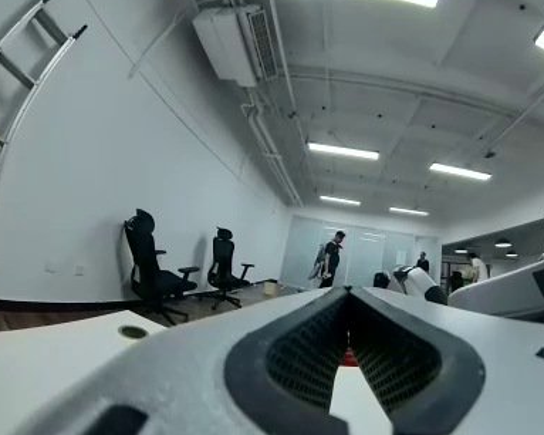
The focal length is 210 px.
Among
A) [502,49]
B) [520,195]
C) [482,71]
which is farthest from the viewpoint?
[520,195]

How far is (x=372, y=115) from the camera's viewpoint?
3.145 m

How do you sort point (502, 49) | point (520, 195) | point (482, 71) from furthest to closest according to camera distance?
point (520, 195), point (482, 71), point (502, 49)

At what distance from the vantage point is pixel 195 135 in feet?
8.917

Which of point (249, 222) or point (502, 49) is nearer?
point (502, 49)

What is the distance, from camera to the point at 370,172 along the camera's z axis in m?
5.260

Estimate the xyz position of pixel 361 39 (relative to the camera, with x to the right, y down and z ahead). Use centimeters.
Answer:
(90.0, -208.3, 181.9)

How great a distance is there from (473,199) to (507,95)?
3638 mm

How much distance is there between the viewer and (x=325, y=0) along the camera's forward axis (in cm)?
153.2

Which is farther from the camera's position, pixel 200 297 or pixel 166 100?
pixel 200 297

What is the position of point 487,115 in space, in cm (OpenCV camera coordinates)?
(327.1, -154.4, 195.5)

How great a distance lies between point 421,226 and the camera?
520.0 cm

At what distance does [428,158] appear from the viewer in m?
3.742

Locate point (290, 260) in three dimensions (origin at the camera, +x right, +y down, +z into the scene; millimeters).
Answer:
(512, 1285, 6442)

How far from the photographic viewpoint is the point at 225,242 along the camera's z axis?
3.400m

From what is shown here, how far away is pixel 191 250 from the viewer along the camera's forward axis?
3.228m

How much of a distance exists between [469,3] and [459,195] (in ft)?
18.108

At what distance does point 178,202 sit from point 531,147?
5932 millimetres

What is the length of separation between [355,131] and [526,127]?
3189 millimetres

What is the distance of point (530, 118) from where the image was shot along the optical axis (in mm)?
1390

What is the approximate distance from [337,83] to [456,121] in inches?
85.98

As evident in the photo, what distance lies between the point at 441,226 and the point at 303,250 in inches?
165.58

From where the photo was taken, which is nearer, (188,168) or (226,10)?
(226,10)
